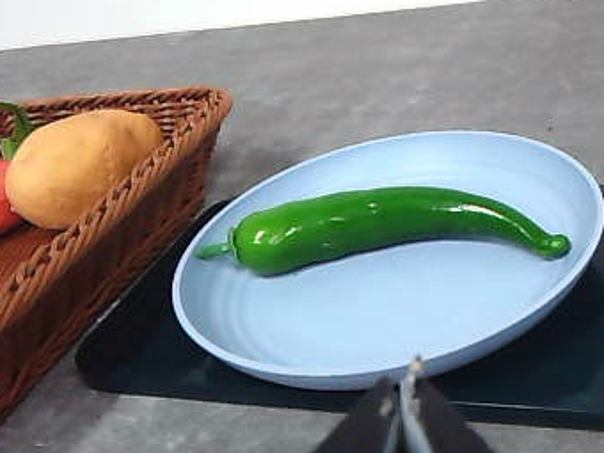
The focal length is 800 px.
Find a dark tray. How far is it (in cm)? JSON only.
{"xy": [597, 365], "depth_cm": 30.7}
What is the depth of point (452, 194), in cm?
38.7
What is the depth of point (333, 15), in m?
0.816
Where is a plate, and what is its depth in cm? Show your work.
Position in the image: (341, 324)
Edges: (172, 302), (603, 218)
Span in pixels = sqrt((603 - 172)^2 + (302 - 218)^2) = 439 px
True span: about 19.0 cm
Depth = focal length * true span / span in pixels = 800 * 19.0 / 439 = 34.6 cm
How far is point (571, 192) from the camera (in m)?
0.374
